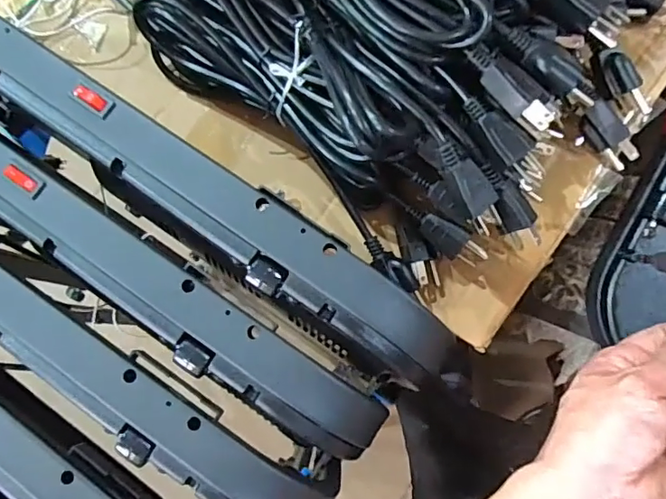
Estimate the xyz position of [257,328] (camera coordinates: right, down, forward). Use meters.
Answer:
(-0.047, 0.049, 0.327)

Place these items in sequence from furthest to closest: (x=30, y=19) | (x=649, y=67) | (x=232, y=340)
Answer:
1. (x=30, y=19)
2. (x=649, y=67)
3. (x=232, y=340)

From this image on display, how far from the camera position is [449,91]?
1.184ft

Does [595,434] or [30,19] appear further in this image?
[30,19]

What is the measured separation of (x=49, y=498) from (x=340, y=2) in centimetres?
36.9

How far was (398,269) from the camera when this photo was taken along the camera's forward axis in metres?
0.402

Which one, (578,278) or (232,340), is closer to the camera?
(232,340)

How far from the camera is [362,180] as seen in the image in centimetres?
38.5

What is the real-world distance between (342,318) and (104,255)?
154mm

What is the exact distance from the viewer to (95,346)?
32.7 centimetres

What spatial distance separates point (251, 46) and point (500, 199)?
20.5 centimetres

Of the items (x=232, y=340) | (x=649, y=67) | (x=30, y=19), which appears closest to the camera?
(x=232, y=340)

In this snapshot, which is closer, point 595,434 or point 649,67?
point 595,434

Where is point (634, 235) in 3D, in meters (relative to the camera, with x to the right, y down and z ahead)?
(0.238, -0.011, 0.437)

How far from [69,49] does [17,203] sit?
18.9 cm

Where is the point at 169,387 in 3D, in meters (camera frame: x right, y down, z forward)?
(-0.104, 0.087, 0.332)

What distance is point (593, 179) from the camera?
16.24 inches

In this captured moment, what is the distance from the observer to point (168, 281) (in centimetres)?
32.8

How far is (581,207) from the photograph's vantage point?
415 millimetres

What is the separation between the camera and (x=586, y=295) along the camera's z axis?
477 mm

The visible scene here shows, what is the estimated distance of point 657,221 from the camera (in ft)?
1.414

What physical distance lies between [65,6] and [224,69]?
0.172 meters

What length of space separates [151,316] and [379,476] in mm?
1173
